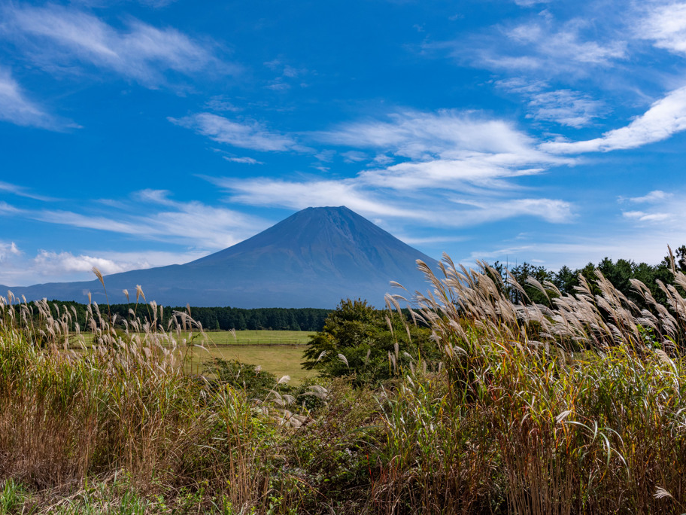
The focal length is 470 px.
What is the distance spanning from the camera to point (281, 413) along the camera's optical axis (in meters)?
5.32

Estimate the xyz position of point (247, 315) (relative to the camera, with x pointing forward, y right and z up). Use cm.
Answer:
(6258, -1278, -771)

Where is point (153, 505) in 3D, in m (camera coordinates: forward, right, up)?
(3.37, -1.37, -1.79)

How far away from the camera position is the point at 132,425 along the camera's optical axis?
4090mm

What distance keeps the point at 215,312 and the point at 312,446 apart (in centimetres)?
5325

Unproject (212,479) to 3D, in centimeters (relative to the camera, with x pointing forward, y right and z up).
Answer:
(398, -111, -189)

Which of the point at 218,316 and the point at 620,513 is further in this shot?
the point at 218,316

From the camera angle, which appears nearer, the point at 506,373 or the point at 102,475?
the point at 506,373

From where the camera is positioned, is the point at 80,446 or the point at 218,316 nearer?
the point at 80,446

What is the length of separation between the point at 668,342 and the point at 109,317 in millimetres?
5571

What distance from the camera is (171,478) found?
3892 mm

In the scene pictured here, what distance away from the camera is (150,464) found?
3.84 metres

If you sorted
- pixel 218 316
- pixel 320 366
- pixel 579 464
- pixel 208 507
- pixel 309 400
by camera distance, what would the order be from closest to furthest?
pixel 579 464 < pixel 208 507 < pixel 309 400 < pixel 320 366 < pixel 218 316

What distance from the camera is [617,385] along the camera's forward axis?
3.09 metres

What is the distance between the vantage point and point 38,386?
4.75 m

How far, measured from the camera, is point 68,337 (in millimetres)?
6075

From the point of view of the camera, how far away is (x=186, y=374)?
16.0 ft

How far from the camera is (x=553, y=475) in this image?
9.88 feet

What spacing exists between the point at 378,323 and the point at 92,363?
14387 mm

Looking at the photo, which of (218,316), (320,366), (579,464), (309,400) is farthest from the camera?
(218,316)

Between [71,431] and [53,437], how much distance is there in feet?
0.45

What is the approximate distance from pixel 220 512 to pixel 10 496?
60.9 inches

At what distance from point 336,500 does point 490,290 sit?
80.5 inches
